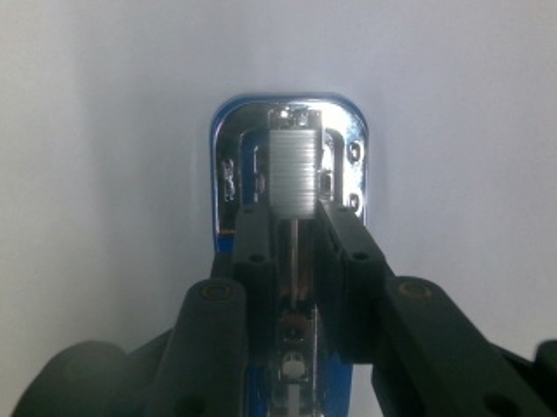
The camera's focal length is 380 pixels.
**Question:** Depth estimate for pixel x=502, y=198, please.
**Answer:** About 0.146 m

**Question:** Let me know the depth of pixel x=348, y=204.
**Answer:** About 0.134 m

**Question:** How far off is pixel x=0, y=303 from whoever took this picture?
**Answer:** About 0.146 m

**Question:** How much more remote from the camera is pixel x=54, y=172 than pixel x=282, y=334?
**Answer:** About 0.038 m

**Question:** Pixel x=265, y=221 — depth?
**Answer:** About 0.092 m

